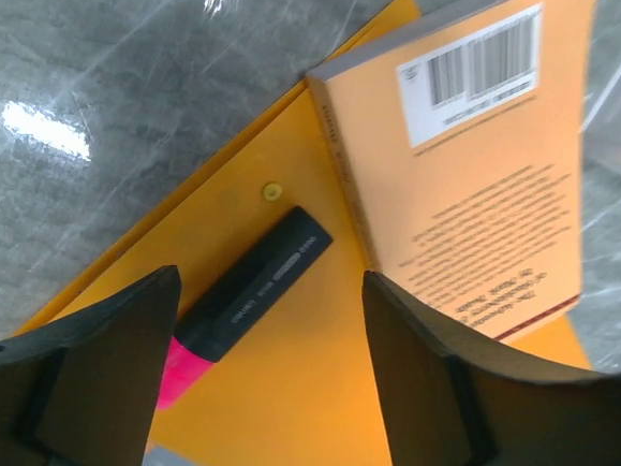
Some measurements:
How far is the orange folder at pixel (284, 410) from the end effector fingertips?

approx 117 millimetres

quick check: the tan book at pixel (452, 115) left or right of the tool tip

right

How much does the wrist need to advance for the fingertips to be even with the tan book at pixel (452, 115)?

The tan book at pixel (452, 115): 50 millimetres.

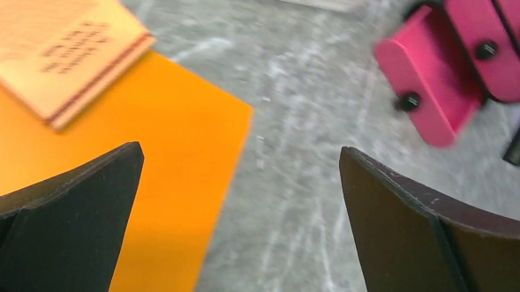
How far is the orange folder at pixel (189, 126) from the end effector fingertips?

approx 178 millimetres

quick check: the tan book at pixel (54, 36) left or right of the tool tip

left

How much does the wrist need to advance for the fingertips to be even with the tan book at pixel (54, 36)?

The tan book at pixel (54, 36): 120 millimetres.

